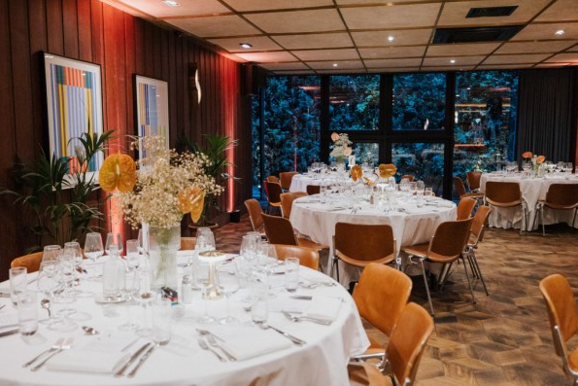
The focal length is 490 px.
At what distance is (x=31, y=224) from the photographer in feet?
13.9

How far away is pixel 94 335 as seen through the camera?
1.86 m

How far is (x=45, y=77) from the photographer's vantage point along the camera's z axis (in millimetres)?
4300

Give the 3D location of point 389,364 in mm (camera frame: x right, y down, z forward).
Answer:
(451, 771, 2216)

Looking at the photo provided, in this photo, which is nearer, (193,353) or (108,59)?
(193,353)

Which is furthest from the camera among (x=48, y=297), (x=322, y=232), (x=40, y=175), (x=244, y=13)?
(x=244, y=13)

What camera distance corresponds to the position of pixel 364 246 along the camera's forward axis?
167 inches

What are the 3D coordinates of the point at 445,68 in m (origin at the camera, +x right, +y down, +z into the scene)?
(3.28, -2.61, 10.33)

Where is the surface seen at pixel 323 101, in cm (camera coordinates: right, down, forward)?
(78, -210, 1133)

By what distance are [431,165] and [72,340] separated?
33.8 ft

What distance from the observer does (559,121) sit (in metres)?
10.5

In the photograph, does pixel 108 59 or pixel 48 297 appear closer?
pixel 48 297

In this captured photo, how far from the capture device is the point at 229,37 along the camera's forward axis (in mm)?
7208

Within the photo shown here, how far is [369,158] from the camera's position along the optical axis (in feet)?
37.4

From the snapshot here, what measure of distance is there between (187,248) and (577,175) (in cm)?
786

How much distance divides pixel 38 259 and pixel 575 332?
3.13 meters

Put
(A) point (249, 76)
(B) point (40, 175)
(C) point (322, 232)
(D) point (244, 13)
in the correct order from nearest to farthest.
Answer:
(B) point (40, 175)
(C) point (322, 232)
(D) point (244, 13)
(A) point (249, 76)

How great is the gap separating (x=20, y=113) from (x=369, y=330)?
135 inches

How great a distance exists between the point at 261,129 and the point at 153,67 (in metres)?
5.24

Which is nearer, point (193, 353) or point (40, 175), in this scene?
point (193, 353)

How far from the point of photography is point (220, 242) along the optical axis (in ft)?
24.4

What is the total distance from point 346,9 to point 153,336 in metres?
4.75

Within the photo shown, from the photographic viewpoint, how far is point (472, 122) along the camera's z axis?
35.9 feet
